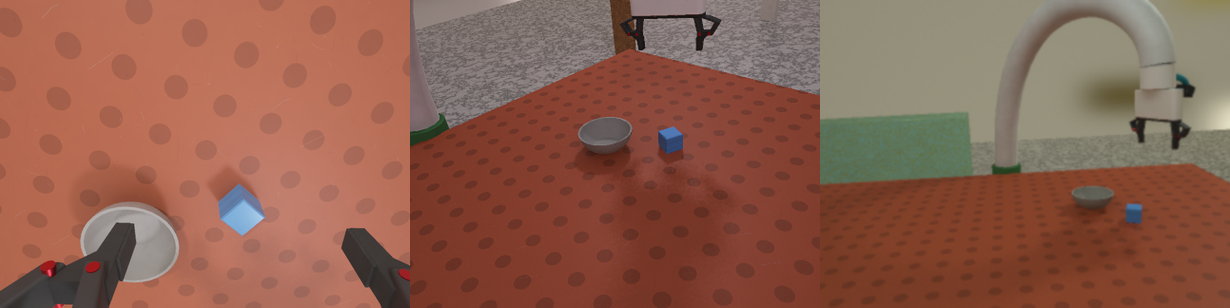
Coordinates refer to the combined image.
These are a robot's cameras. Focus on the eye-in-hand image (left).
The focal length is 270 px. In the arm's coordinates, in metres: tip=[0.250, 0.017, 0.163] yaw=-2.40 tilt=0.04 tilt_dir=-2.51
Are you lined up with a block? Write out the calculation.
Block: pixel (240, 210)
Going straight down, the gripper lands at: (217, 130)
Gap right in the image ≈ 0.021 m
Gap up in the image ≈ -0.066 m
Image right, in the arm's axes = (cos(yaw), sin(yaw)) = (cos(-2.40), sin(-2.40)) = (-0.737, -0.675)
Image up, in the arm's axes = (-sin(yaw), cos(yaw)) = (0.675, -0.737)
Move = gap right · image right + gap up · image up = 0.021 · (-0.737, -0.675) + (-0.066) · (0.675, -0.737) = (-0.060, 0.034) m
Goal = tip + move = (0.250, 0.017) + (-0.060, 0.034) = (0.190, 0.051) m
Distance to move = √((-0.060)² + 0.034²) = 0.069 m
Lined up (within 0.02 m)? 0.069 ≥ 0.02, so no
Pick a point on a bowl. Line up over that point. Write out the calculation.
Bowl: pixel (149, 237)
Going straight down, the gripper lands at: (217, 130)
Gap right in the image ≈ -0.068 m
Gap up in the image ≈ -0.119 m
Image right, in the arm's axes = (cos(yaw), sin(yaw)) = (cos(-2.40), sin(-2.40)) = (-0.737, -0.675)
Image up, in the arm's axes = (-sin(yaw), cos(yaw)) = (0.675, -0.737)
Move = gap right · image right + gap up · image up = -0.068 · (-0.737, -0.675) + (-0.119) · (0.675, -0.737) = (-0.030, 0.134) m
Goal = tip + move = (0.250, 0.017) + (-0.030, 0.134) = (0.220, 0.151) m
Distance to move = √((-0.030)² + 0.134²) = 0.137 m
Lined up before moving (within 0.02 m)? 0.137 ≥ 0.02, so no
